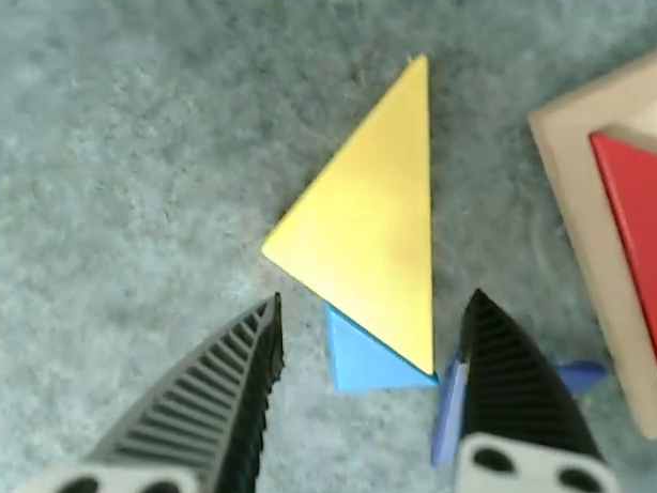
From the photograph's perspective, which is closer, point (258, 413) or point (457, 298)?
point (258, 413)

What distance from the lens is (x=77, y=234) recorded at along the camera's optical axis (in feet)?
0.56

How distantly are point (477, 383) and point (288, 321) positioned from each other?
0.271ft

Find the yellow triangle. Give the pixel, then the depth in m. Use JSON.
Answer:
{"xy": [371, 220], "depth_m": 0.148}

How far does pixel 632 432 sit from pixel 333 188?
0.460 feet

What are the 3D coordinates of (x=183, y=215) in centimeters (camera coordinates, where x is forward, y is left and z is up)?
(16.6, 5.0, 1.1)

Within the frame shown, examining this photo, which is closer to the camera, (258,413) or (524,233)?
(258,413)

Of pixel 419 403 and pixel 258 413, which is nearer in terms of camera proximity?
pixel 258 413

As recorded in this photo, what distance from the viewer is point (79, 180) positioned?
0.16 metres

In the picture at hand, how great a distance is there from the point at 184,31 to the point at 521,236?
4.89 inches

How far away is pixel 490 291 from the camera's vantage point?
6.54 inches

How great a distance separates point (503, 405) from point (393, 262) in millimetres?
70

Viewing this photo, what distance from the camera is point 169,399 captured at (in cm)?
9.2

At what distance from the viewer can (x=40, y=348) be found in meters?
0.17

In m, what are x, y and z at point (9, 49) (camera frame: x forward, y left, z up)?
(0.151, 0.099, 0.061)

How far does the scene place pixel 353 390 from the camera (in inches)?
6.63

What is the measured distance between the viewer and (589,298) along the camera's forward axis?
166 mm

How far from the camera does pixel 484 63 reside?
143 mm
